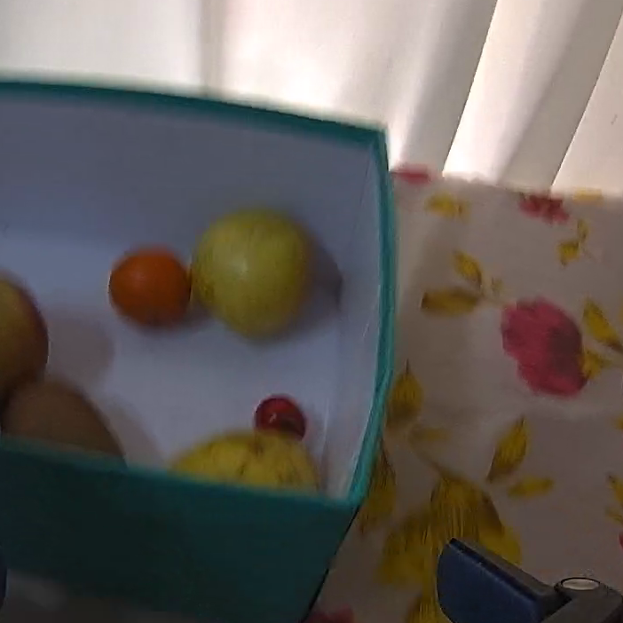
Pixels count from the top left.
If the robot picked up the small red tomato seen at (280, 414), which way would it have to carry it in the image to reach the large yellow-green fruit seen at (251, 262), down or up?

Up

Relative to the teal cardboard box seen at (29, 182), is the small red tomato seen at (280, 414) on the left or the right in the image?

Right

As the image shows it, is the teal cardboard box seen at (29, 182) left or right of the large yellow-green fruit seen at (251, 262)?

Left

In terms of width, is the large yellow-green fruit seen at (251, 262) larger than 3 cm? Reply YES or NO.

YES

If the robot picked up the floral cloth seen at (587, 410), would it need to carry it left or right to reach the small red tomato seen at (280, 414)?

Left

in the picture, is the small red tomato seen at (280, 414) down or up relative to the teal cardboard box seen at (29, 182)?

Down

